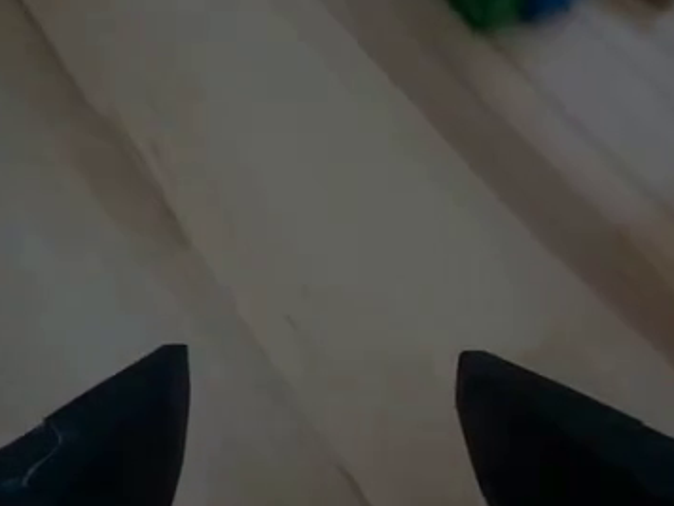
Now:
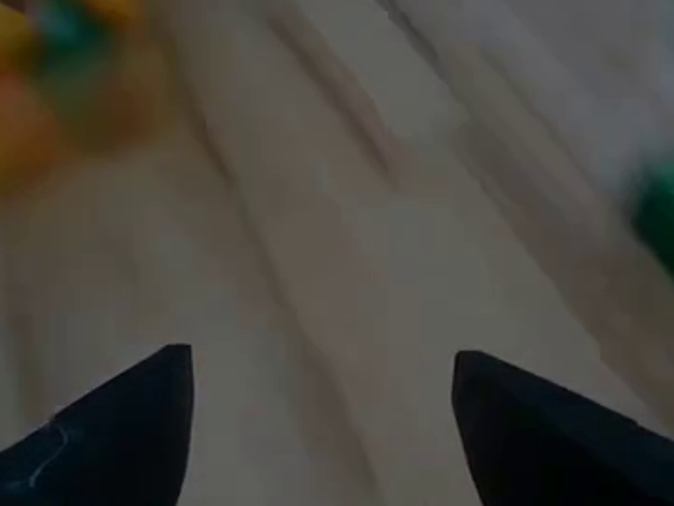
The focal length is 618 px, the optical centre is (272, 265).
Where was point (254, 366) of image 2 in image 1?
[45, 145]
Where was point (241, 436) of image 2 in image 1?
[39, 215]
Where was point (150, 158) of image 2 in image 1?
out of view
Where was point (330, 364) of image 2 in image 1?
[126, 131]
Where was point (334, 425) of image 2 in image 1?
[137, 187]
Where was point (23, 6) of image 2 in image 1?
out of view
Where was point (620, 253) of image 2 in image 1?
out of view
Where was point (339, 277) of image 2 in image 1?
[127, 45]
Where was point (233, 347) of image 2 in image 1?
[19, 130]
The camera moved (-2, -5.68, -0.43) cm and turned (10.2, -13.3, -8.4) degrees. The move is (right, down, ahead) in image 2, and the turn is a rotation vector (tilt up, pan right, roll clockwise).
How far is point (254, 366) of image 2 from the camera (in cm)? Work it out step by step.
Match in image 1: (45, 145)
Lens distortion: small
With the camera's turn undone = (45, 145) rotated by (-10.2, 13.3, 8.4) degrees = (211, 240)
Disparity in y = 240 − 366 = -126 px
Pixels from centre = 240 − 265 = -25 px
Depth = (focal length × move down − pixels from centre × move ahead) ÷ disparity = (618 × (-5.68) − (-25) × (-0.43)) ÷ (-126) = (-3510.24 − 10.75) ÷ (-126) = -3520.99 ÷ (-126) = 27.9 cm
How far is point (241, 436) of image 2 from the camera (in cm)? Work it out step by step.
Match in image 1: (39, 215)
Lens distortion: small
With the camera's turn undone = (39, 215) rotated by (-10.2, 13.3, 8.4) degrees = (194, 304)
Disparity in y = 304 − 436 = -132 px
Pixels from centre = 304 − 265 = 39 px
Depth = (focal length × move down − pixels from centre × move ahead) ÷ disparity = (618 × (-5.68) − 39 × (-0.43)) ÷ (-132) = (-3510.24 − (-16.77)) ÷ (-132) = -3493.47 ÷ (-132) = 26.5 cm
